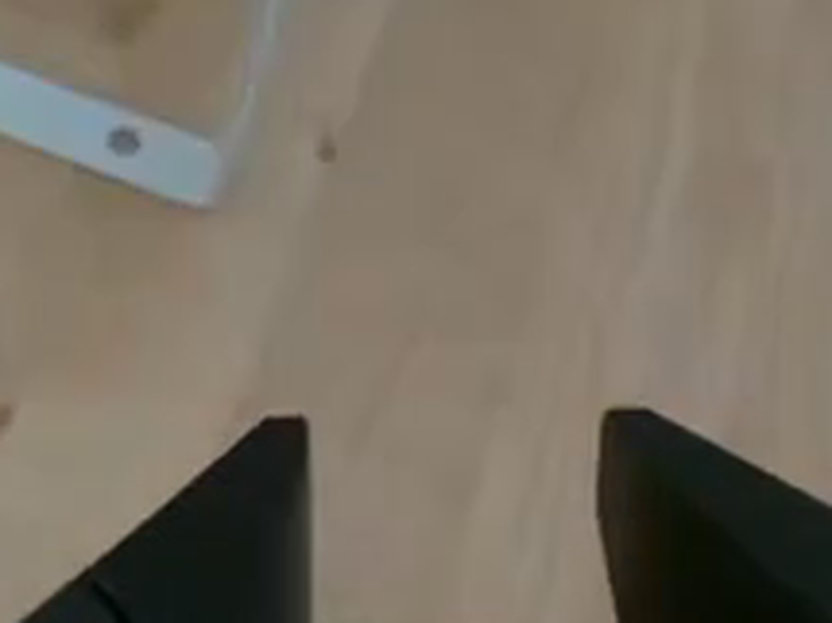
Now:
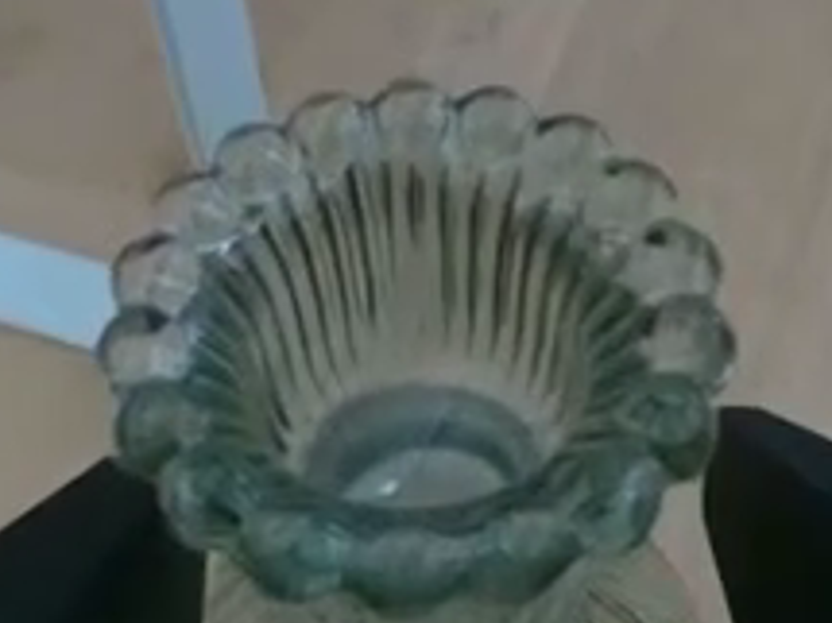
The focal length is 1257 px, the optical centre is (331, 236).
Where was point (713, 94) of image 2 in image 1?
[514, 4]
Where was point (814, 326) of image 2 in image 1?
[570, 188]
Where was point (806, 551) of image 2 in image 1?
on the gripper
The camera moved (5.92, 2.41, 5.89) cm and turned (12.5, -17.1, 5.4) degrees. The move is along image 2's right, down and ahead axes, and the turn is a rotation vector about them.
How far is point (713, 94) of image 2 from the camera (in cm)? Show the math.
Match in image 1: (514, 4)
Lens distortion: small
Corrected for the turn = (514, 4) rotated by (-12.5, 17.1, -5.4) degrees = (909, 238)
Disparity in x = 909 − 713 = 196 px
Pixels from centre = 909 − 331 = 578 px
Depth = (focal length × move right − pixels from centre × move ahead) / disparity = (1257 × 5.92 − 578 × 5.89) / 196 = (7441.44 − 3404.42) / 196 = 4037.02 / 196 = 20.6 cm
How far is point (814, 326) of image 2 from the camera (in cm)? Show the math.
Match in image 1: (570, 188)
Lens distortion: small
Corrected for the turn = (570, 188) rotated by (-12.5, 17.1, -5.4) degrees = (1011, 432)
Disparity in x = 1011 − 814 = 197 px
Pixels from centre = 1011 − 331 = 680 px
Depth = (focal length × move right − pixels from centre × move ahead) / disparity = (1257 × 5.92 − 680 × 5.89) / 197 = (7441.44 − 4005.2) / 197 = 3436.24 / 197 = 17.4 cm
